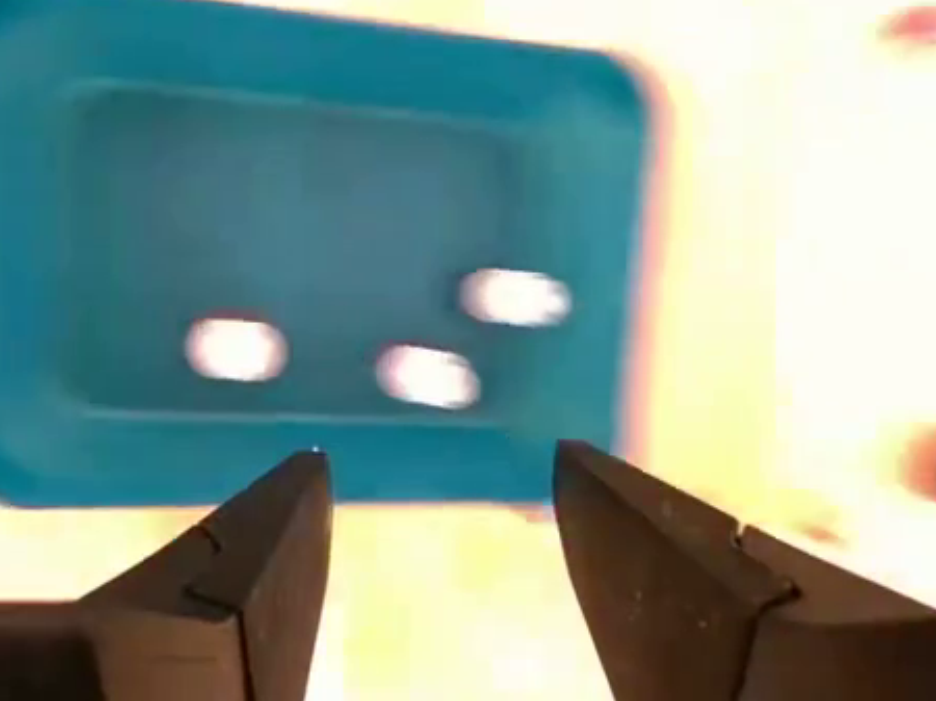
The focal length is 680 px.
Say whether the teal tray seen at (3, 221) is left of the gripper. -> yes
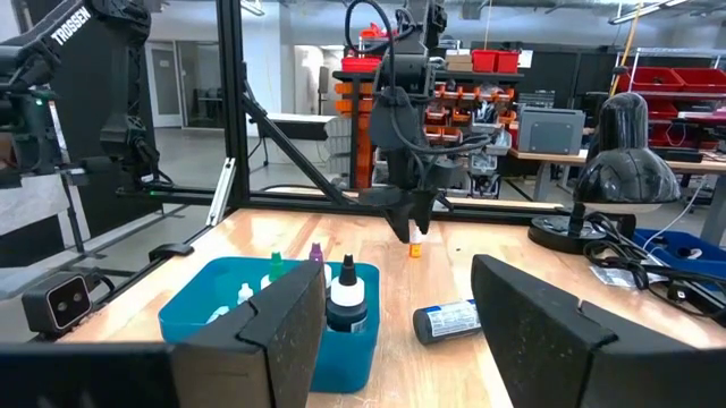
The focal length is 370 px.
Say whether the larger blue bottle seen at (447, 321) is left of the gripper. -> no
